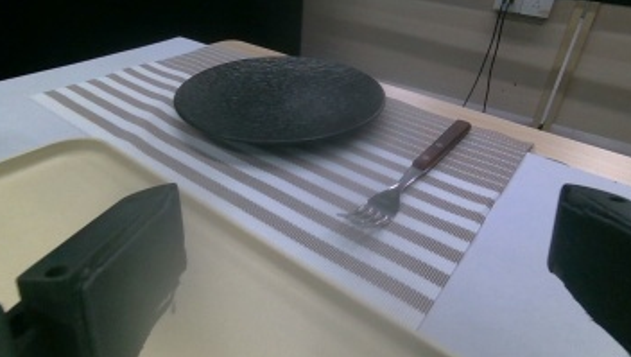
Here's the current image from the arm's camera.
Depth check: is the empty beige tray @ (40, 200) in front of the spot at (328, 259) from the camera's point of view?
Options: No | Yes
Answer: No
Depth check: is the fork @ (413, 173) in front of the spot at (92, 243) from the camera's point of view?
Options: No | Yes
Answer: No
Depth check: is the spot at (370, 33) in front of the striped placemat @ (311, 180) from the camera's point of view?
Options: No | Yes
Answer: No
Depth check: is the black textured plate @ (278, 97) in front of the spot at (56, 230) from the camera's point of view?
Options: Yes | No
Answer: No
